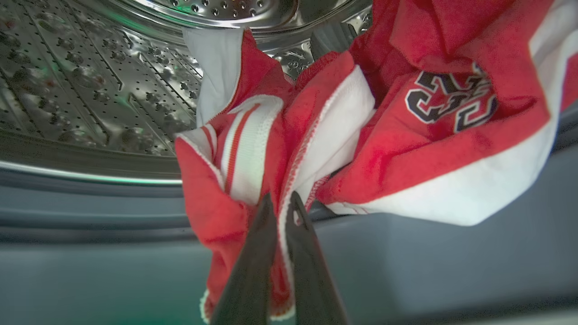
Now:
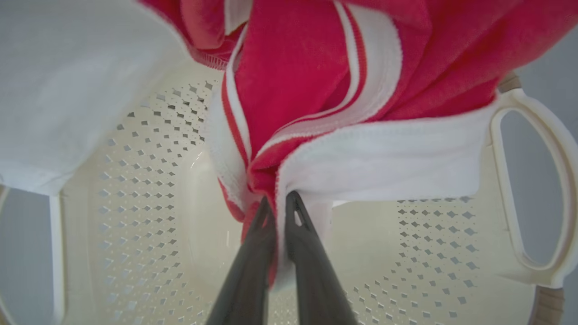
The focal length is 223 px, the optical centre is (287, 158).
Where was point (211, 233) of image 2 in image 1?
out of view
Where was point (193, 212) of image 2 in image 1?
out of view
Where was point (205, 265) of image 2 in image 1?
out of view
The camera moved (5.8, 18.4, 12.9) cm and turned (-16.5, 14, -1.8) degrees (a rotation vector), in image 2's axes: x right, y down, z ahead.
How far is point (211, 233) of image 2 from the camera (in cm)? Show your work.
Same point in image 1: out of view, so can't triangulate
Estimated depth ≈ 23.4 cm
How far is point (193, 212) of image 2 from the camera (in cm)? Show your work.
Same point in image 1: out of view, so can't triangulate
Estimated depth ≈ 23.8 cm
